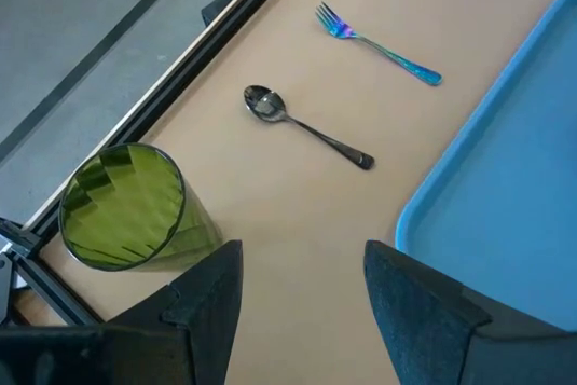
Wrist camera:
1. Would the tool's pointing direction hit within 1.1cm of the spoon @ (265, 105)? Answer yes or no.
No
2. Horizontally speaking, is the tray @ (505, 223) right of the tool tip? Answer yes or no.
Yes
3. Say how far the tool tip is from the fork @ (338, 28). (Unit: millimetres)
420mm
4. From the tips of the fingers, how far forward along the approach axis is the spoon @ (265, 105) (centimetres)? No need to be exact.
33cm
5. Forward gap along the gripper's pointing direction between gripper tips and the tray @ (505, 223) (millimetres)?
222mm
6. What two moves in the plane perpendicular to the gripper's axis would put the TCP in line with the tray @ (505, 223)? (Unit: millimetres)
Right by 223mm and down by 92mm
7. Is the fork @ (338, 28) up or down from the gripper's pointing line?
Up
